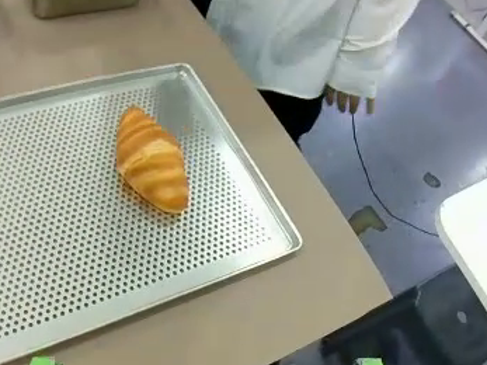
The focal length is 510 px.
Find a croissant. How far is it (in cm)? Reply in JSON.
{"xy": [149, 157], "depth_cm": 53.5}
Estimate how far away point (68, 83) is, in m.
0.624
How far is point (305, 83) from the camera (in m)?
0.859
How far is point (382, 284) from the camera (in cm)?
58.5
